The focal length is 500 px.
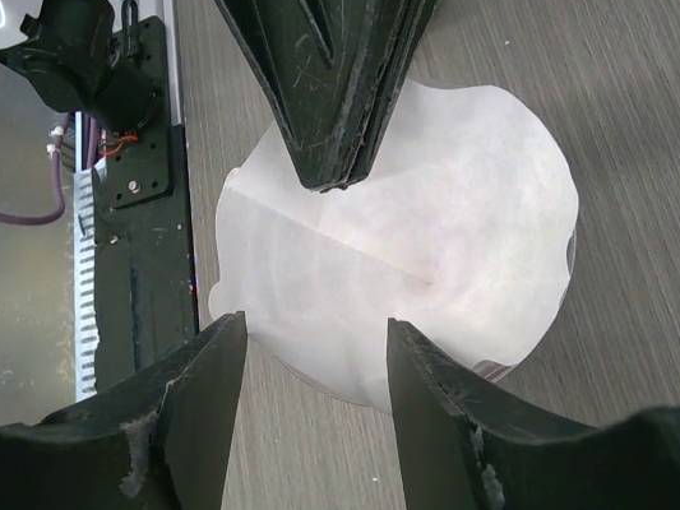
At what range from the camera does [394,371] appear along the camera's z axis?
0.424ft

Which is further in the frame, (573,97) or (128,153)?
(128,153)

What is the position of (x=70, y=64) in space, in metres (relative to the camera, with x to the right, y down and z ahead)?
(-0.201, -0.142, 0.367)

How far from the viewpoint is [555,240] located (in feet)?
0.43

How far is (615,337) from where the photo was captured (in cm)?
31.4

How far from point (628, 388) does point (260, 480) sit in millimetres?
255

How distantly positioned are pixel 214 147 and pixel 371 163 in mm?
331

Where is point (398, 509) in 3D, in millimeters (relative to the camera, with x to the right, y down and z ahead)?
(39, 169, 327)

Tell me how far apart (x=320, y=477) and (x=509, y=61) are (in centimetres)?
33.6

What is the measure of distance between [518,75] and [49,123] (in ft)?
1.55

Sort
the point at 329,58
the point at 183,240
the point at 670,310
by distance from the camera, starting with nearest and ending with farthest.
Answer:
the point at 329,58, the point at 670,310, the point at 183,240

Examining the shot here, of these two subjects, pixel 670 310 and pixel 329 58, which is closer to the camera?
pixel 329 58

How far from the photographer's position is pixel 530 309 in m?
0.13

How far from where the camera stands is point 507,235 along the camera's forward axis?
138 mm

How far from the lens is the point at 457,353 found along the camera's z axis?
0.443 ft

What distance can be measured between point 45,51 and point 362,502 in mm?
389

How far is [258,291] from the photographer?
0.515ft

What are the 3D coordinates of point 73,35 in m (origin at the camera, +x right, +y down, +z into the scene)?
(-0.198, -0.163, 0.365)

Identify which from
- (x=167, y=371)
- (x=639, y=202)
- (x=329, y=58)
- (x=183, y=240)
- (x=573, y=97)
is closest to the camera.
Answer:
(x=167, y=371)

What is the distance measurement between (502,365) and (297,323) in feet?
0.20

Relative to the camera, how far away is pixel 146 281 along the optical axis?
0.43 meters

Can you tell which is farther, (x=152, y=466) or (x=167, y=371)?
(x=167, y=371)

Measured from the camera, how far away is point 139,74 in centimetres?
45.0
